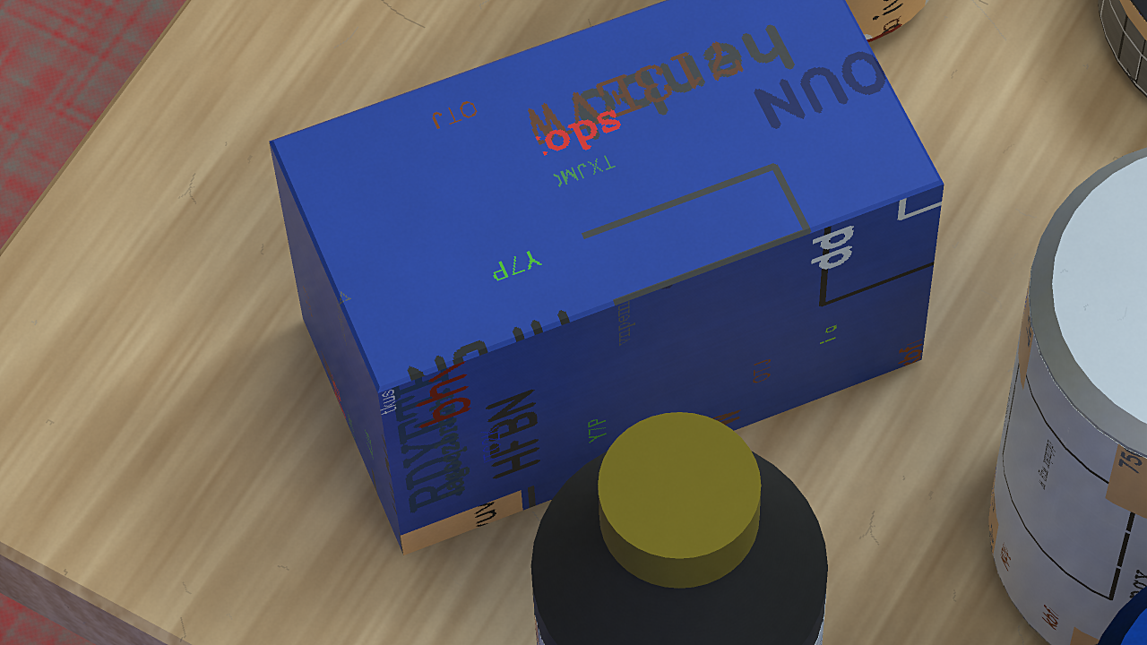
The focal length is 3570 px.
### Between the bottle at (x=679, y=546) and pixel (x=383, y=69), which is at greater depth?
pixel (x=383, y=69)

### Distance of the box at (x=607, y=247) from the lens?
approximately 28.6 inches

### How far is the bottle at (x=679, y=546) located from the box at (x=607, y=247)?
approximately 3.7 inches

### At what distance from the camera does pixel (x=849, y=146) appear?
approximately 29.0 inches

